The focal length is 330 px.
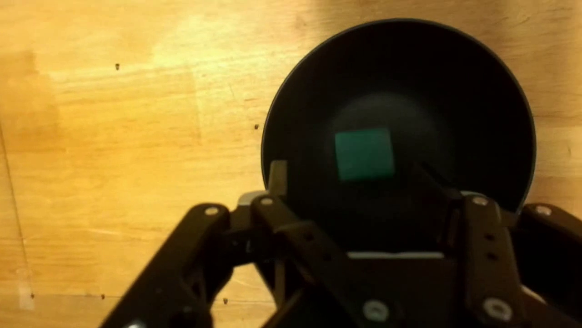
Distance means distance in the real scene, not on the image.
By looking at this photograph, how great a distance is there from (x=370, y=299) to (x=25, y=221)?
0.432 m

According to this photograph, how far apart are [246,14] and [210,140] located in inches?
4.74

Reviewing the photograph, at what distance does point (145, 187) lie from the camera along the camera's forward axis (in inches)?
13.29

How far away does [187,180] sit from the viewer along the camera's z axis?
0.328 meters

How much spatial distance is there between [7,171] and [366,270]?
436 mm

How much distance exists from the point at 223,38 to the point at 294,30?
0.222 feet

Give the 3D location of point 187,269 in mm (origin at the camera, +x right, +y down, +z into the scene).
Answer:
(-27, 27, 87)

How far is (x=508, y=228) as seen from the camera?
0.111 metres

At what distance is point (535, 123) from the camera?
26.6 centimetres

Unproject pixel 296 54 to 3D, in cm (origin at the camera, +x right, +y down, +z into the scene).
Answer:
(0.3, -9.9, 30.0)

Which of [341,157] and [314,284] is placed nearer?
[314,284]

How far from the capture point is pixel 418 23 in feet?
0.722

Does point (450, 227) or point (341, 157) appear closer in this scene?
point (450, 227)

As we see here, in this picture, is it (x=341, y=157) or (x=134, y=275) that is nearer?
(x=341, y=157)

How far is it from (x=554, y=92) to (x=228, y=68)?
0.894 feet

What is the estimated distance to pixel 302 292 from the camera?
3.25 inches

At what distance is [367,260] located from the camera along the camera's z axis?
9.2cm

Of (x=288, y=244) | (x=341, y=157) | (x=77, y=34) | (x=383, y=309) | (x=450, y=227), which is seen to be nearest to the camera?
(x=383, y=309)

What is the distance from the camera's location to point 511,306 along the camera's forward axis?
2.68 inches

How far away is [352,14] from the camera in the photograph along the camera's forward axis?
288 millimetres

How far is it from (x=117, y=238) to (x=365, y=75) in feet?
0.964

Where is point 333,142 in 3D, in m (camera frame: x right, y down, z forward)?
(0.035, -0.020, 0.286)

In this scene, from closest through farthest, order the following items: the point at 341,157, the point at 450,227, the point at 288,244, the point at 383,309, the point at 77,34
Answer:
the point at 383,309 → the point at 288,244 → the point at 450,227 → the point at 341,157 → the point at 77,34
